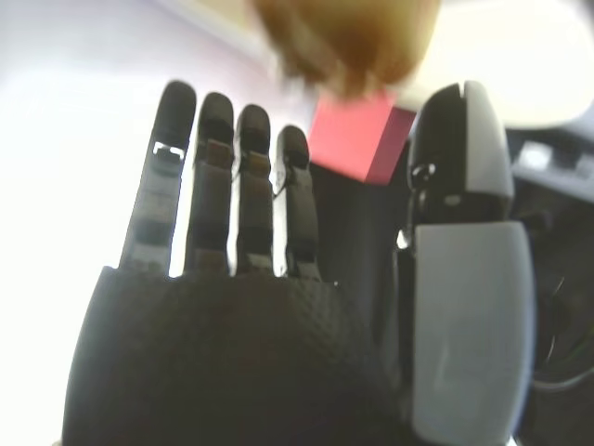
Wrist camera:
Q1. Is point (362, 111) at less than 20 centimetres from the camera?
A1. no

